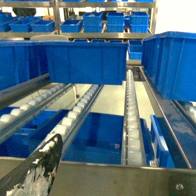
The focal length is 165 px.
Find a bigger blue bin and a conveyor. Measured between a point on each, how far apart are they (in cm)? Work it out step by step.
Bigger blue bin: pixel (191, 65), depth ≈ 40.6 cm
Conveyor: pixel (130, 118), depth ≈ 42.4 cm
Offset in the image plane ≈ 20.0 cm
Depth offset = 42.4 − 40.6 = 1.8 cm
Total distance = √(offset in the image plane² + depth offset²) = √(20.0² + 1.8²) = 20.1 cm
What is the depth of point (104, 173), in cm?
19.8
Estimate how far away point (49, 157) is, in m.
0.081
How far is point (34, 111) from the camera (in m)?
0.472
